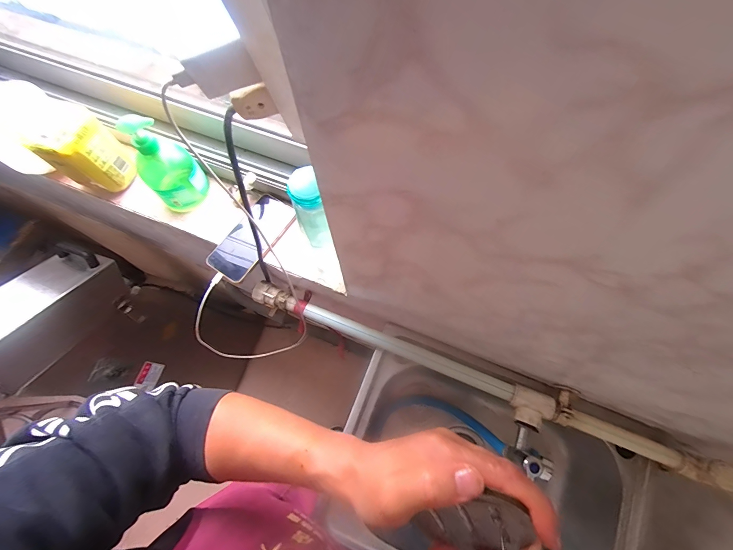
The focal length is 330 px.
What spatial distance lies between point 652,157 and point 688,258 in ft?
0.24

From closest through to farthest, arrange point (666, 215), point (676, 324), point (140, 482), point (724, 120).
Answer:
point (724, 120) → point (666, 215) → point (676, 324) → point (140, 482)

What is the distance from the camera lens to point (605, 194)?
0.15 meters

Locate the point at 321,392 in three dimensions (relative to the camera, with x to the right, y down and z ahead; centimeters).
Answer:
(-20.2, 53.2, 151.6)

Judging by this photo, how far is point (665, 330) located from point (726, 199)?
150 mm

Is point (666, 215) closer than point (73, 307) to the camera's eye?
Yes

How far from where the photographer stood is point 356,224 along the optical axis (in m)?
0.26

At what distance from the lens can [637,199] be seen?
0.463 feet

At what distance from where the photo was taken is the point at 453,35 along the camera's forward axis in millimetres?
110

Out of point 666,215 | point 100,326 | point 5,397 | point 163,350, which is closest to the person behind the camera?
point 666,215

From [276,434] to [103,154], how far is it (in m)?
0.54

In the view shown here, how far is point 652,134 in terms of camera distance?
0.380 feet

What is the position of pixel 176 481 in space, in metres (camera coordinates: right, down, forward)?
(-0.188, 0.205, 0.331)

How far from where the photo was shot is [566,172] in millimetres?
143

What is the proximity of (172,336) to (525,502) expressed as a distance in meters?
1.03

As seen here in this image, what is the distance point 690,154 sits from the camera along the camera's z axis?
0.381 feet

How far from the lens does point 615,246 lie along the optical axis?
6.83 inches

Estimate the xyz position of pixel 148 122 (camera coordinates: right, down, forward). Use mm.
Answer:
(-286, -200, 438)

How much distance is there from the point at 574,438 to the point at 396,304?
1.578ft

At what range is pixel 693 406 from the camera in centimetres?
35.9

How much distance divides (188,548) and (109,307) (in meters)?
0.73

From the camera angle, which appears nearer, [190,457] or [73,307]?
[190,457]

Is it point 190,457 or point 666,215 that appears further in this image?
point 190,457
